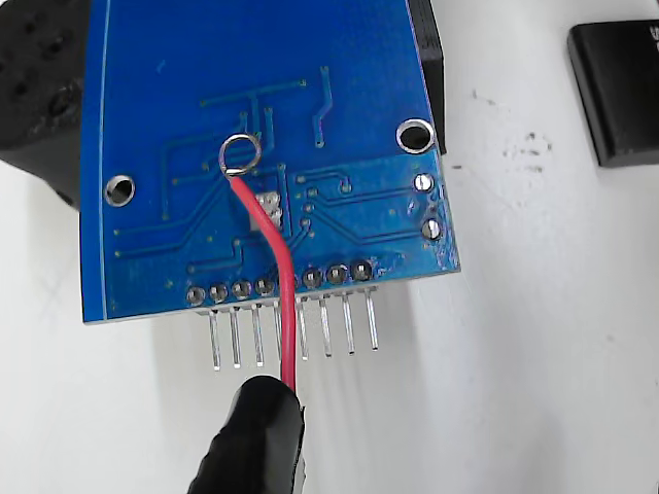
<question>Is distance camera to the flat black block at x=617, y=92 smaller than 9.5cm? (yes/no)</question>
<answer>no</answer>
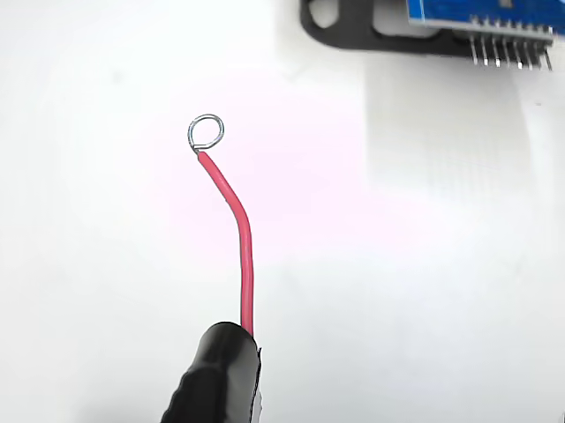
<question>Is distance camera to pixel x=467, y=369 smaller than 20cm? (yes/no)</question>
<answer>no</answer>
